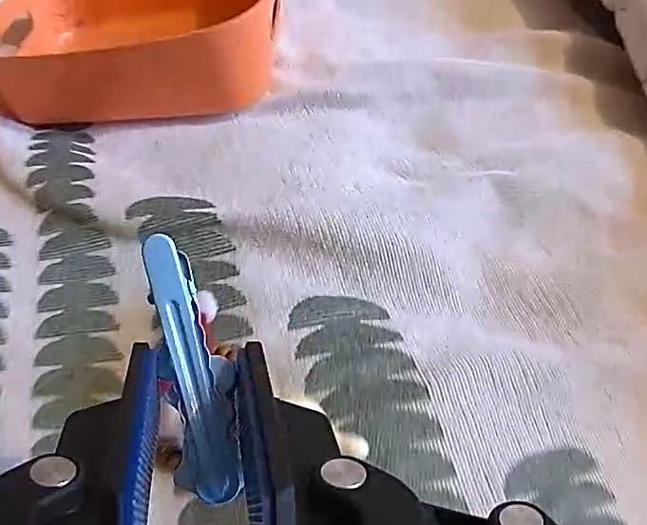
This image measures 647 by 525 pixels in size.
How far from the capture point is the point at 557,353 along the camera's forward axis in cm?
25.3

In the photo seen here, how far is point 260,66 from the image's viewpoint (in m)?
0.330

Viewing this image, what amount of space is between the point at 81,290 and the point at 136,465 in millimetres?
229

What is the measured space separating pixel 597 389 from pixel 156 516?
0.639 ft

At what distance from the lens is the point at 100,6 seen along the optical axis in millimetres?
407

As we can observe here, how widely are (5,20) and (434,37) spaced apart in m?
0.310

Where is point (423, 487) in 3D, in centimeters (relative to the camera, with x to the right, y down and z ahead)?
(4.1, 8.5, 21.0)

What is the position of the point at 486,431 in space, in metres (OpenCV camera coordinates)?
(0.068, 0.068, 0.226)

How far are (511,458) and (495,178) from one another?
150mm

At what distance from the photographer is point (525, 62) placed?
373 mm

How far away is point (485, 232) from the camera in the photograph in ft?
0.964

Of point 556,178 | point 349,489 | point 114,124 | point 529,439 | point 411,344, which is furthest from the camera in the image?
point 114,124

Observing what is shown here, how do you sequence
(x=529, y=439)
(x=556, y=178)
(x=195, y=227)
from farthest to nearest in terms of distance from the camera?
(x=556, y=178) → (x=195, y=227) → (x=529, y=439)

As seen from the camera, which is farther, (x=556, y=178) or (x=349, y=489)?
(x=556, y=178)

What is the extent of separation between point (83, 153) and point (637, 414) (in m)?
0.333

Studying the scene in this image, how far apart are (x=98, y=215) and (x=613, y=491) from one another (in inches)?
11.13

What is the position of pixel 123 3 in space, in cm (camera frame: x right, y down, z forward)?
(-15.0, -20.2, 40.6)

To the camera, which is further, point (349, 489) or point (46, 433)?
point (46, 433)

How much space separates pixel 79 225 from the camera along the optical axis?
0.301 meters

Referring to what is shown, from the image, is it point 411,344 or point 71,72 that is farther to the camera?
point 71,72

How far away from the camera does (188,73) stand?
31.1 cm

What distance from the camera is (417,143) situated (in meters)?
0.336

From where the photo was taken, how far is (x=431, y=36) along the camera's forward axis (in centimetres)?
39.9
